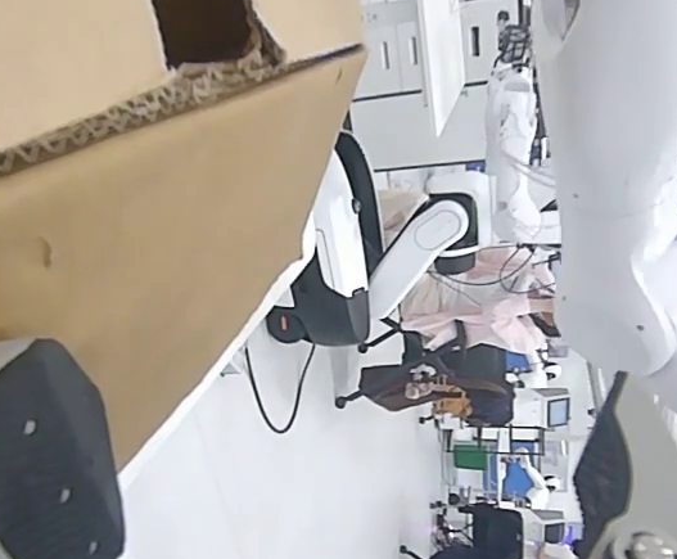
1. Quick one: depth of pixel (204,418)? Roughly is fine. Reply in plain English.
From the viewpoint of this photo, pixel (204,418) is 177 centimeters away.
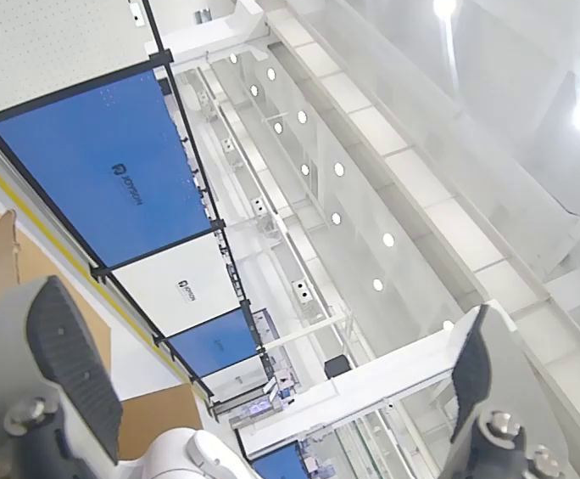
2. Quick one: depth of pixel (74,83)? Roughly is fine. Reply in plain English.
From the viewpoint of this photo, pixel (74,83) is 225 centimeters away.
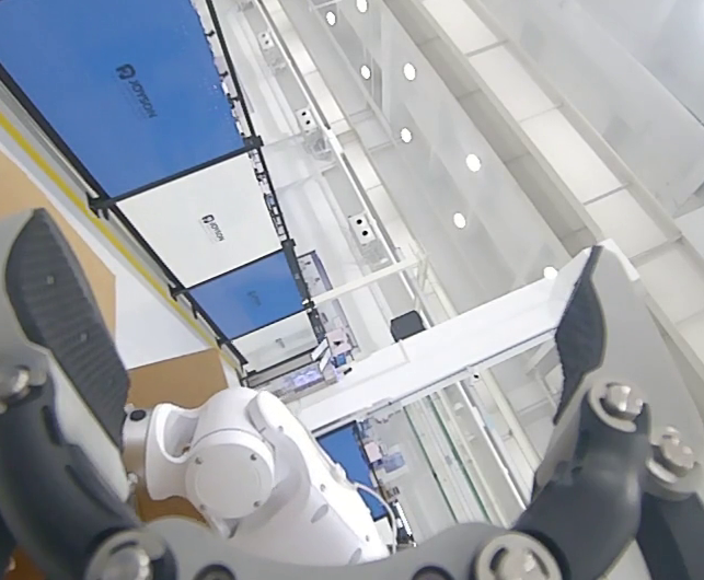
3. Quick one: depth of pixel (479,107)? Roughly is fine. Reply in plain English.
From the viewpoint of this photo, pixel (479,107) is 1004 centimeters away.
